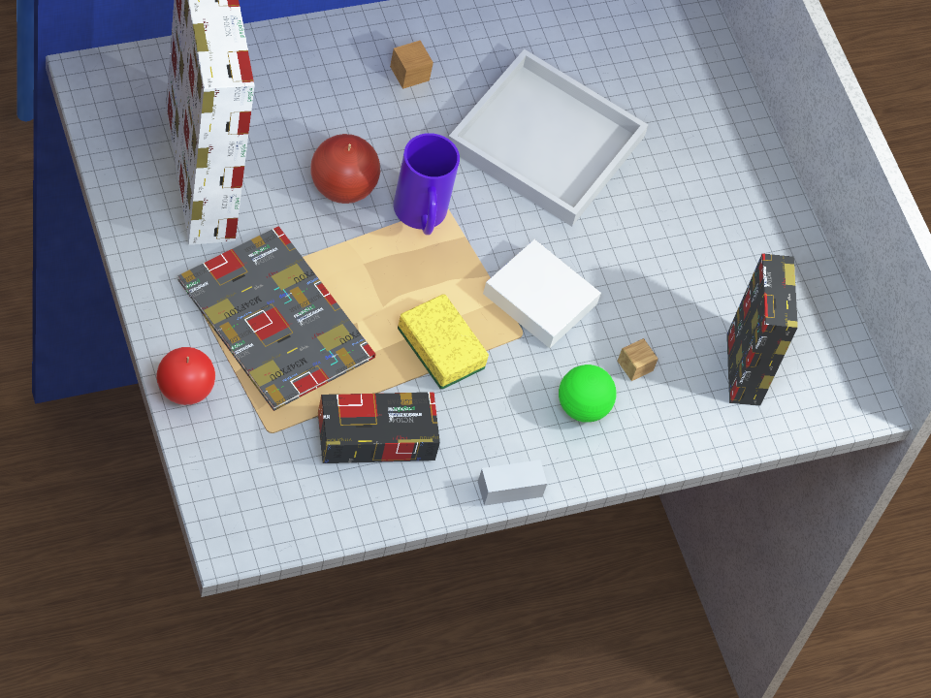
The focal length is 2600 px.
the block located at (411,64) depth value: 10.5 feet
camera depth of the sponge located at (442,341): 9.8 feet
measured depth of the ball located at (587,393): 9.7 feet
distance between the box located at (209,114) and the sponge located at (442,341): 1.3 feet
